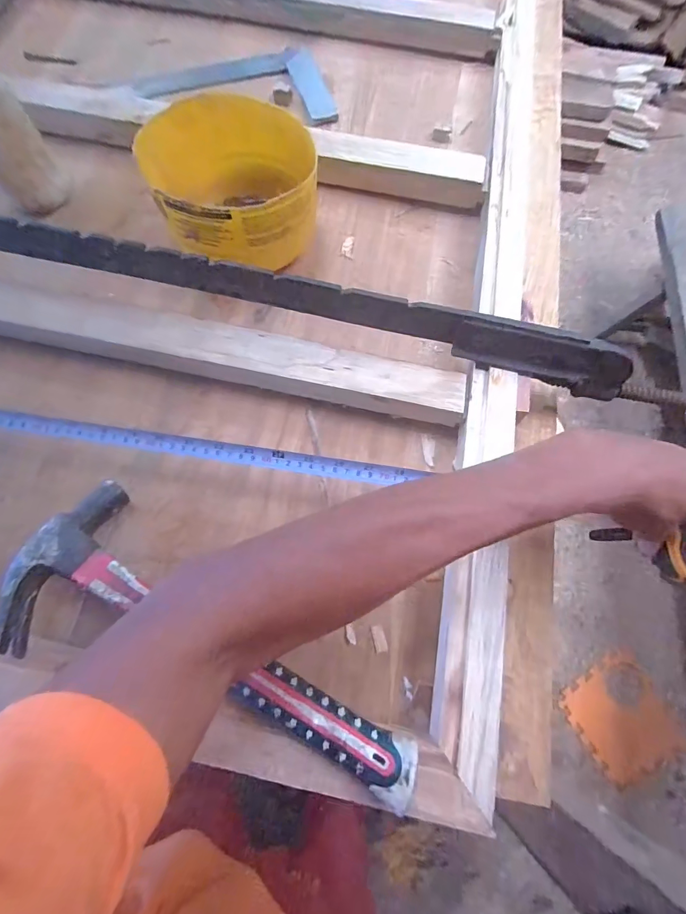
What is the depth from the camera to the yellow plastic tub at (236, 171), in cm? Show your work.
Edges: (133, 158), (317, 158)
Actual size parallel to the image plane ≈ 19.4 cm
Size in pixels = 317 − 133 = 184 px
Focal length ≈ 400 px
Distance from the camera = focal length × actual size ÷ size in pixels = 400 × 19.4 ÷ 184 = 42.2 cm
